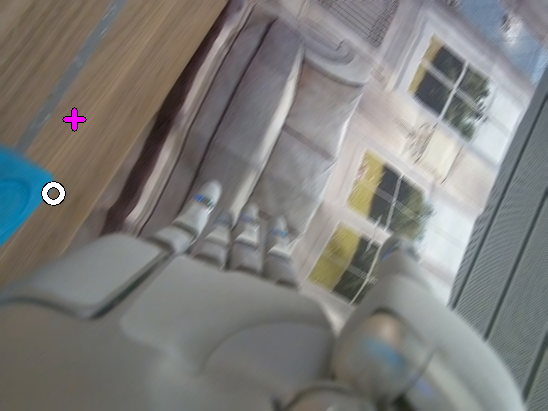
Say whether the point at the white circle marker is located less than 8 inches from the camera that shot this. no
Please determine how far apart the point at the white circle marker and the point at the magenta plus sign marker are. 4.4 inches
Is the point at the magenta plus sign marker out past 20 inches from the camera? no
